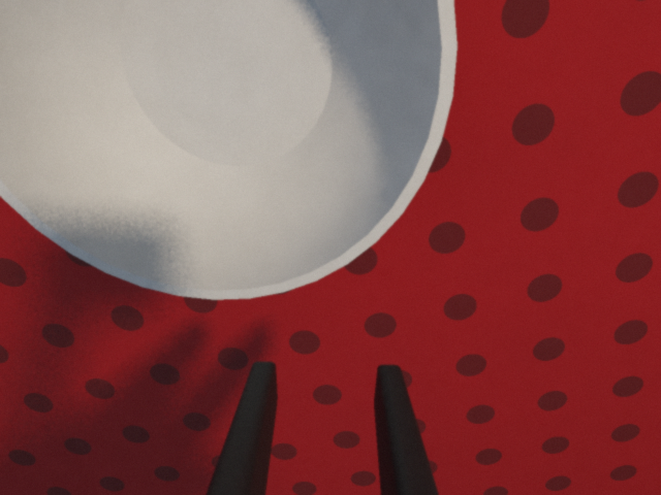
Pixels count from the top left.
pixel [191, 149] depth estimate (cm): 13.4
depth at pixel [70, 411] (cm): 20.0
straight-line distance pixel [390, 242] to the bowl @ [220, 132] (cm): 6.9
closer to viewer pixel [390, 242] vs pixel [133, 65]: pixel [133, 65]
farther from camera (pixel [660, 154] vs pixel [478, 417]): pixel [478, 417]
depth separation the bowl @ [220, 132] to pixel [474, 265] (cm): 2.7
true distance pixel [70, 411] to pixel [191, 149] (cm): 14.8
